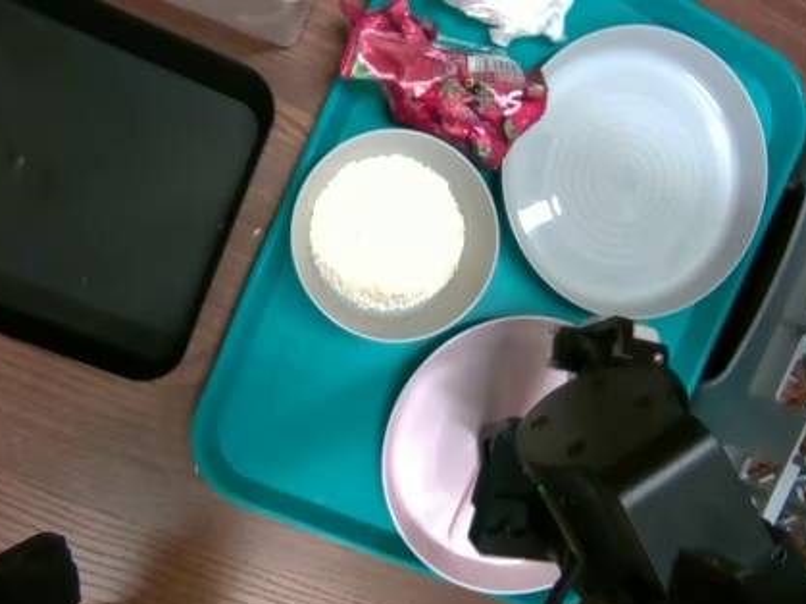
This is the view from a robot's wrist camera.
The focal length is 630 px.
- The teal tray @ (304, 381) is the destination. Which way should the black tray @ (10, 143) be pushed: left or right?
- right
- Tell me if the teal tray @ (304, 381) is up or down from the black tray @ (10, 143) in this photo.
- down
